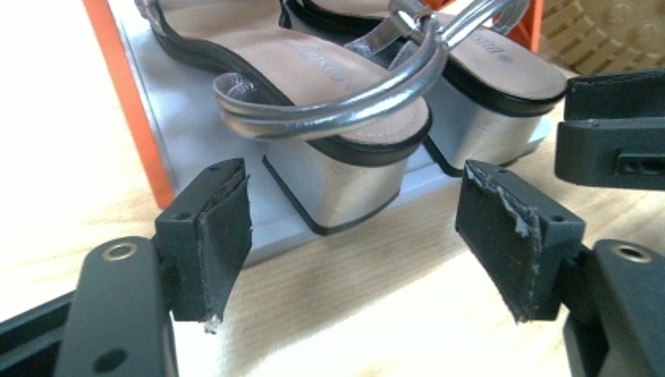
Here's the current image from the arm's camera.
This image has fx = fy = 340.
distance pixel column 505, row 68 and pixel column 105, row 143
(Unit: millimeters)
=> 193
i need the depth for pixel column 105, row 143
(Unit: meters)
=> 0.167
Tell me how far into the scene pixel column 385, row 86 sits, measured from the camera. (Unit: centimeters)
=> 9.4
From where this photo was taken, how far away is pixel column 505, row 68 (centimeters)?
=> 15.5
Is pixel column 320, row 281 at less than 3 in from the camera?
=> No.
